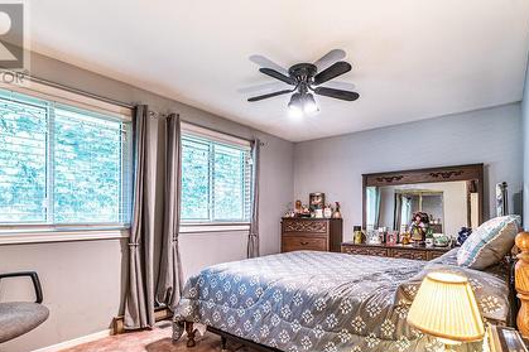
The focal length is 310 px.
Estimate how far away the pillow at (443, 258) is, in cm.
242.4
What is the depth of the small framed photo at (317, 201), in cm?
519.1
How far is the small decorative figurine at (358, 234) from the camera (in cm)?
457.0
